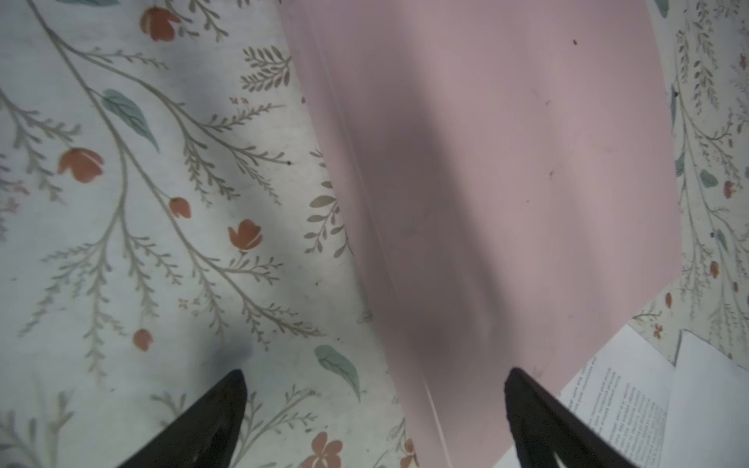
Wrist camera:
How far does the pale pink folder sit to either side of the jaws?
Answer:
right 60 mm
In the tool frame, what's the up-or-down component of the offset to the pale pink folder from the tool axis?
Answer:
up 80 mm
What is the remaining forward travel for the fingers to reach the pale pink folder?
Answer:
83 mm
